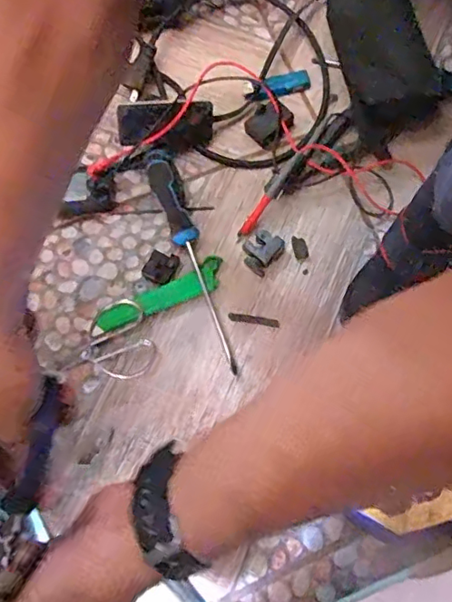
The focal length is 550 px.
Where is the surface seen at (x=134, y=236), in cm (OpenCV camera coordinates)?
(-9.5, -7.4, 60.9)

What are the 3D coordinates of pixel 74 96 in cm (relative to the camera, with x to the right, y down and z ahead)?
(-8.2, -11.4, 30.7)

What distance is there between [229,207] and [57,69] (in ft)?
1.073

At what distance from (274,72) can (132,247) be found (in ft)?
0.885

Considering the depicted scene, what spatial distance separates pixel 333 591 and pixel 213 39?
0.621 m

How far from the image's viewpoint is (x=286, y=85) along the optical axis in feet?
2.061

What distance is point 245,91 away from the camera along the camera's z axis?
62.7 centimetres

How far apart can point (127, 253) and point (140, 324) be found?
8.3 cm

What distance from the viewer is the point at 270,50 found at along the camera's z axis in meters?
0.657

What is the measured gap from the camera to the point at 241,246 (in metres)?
0.593

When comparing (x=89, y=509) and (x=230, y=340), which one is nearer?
(x=89, y=509)

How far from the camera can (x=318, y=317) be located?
1.840 feet

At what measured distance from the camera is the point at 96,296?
1.959 feet

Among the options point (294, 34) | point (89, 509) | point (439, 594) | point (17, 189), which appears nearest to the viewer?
point (17, 189)

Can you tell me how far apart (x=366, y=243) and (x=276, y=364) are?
16.3 centimetres

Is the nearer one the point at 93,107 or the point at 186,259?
the point at 93,107

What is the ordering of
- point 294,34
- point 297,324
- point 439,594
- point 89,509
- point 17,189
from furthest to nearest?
point 294,34 > point 297,324 > point 439,594 > point 89,509 > point 17,189

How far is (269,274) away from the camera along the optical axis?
1.905 ft

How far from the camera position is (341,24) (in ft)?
2.113

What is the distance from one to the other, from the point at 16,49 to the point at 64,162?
0.065 meters

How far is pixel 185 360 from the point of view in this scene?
57.0cm

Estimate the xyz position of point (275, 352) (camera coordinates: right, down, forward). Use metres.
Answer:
(0.053, 0.049, 0.557)

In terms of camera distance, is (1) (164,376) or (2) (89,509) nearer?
(2) (89,509)
